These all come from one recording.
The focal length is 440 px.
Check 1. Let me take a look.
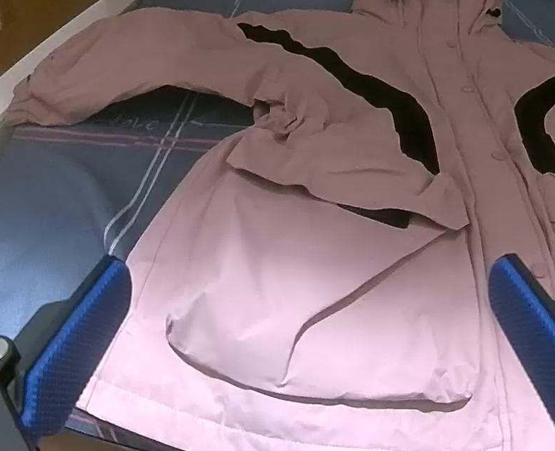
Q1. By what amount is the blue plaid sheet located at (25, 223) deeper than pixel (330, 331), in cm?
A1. The blue plaid sheet located at (25, 223) is farther by 13.8 cm.

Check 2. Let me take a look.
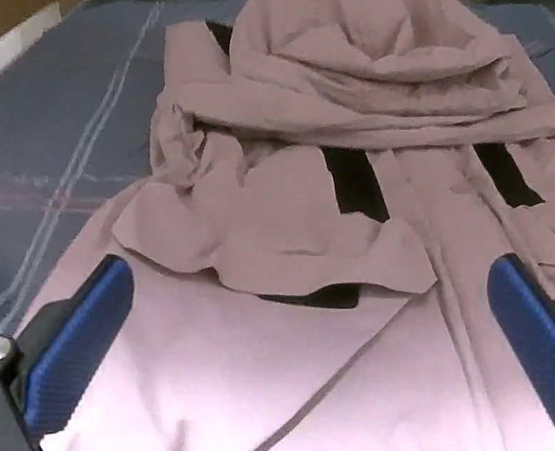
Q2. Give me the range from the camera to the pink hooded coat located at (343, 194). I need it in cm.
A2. The camera is 34.3 cm from the pink hooded coat located at (343, 194).

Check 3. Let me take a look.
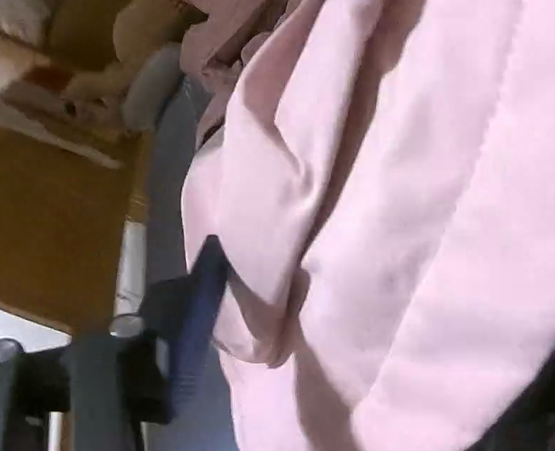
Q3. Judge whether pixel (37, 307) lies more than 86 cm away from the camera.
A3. no

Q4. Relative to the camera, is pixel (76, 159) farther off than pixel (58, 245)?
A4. yes

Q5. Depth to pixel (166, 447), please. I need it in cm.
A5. 38.7 cm or so.

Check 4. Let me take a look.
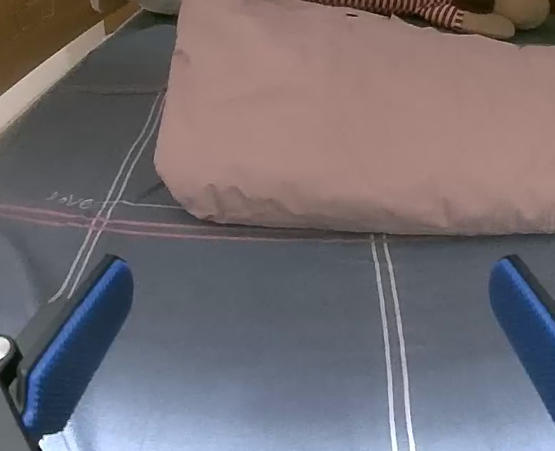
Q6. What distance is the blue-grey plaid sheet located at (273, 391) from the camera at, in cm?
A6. Its depth is about 33.9 cm.

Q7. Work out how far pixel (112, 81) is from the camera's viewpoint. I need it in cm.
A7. 74.5 cm from the camera.

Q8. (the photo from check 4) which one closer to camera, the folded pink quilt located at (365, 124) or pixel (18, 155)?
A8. It's the folded pink quilt located at (365, 124).

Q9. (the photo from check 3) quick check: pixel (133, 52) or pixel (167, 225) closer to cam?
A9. Pixel (167, 225) is nearer.

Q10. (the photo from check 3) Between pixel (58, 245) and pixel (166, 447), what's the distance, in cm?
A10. Somewhere around 47.3 cm.

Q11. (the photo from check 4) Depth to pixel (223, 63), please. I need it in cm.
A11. Somewhere near 45.3 cm.

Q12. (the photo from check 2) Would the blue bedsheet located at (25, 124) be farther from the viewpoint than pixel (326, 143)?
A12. yes

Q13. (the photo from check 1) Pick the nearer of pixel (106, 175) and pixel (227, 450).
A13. Pixel (227, 450), by the look of it.

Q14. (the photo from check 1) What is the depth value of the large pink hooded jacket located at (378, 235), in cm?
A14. Its depth is about 31.7 cm.

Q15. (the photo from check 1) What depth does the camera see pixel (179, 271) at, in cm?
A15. The camera is 30.3 cm from pixel (179, 271).

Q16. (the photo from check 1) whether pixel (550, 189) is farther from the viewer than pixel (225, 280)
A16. yes

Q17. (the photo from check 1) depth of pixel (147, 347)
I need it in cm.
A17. Estimated at 27.9 cm.

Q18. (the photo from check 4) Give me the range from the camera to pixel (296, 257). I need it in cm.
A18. That's 44.6 cm.

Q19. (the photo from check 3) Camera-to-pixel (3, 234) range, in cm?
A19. Roughly 66.0 cm.

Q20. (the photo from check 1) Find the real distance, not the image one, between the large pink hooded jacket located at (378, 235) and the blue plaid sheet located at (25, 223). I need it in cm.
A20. Looks like 34.3 cm.

